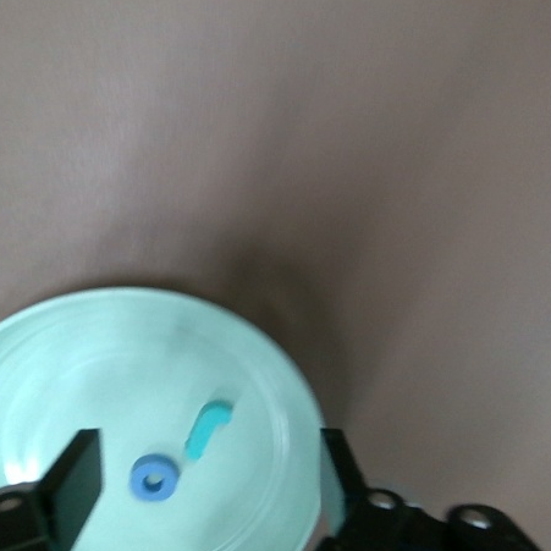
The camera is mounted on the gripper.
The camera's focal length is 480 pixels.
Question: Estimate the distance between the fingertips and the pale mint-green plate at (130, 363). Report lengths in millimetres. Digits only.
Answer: 86

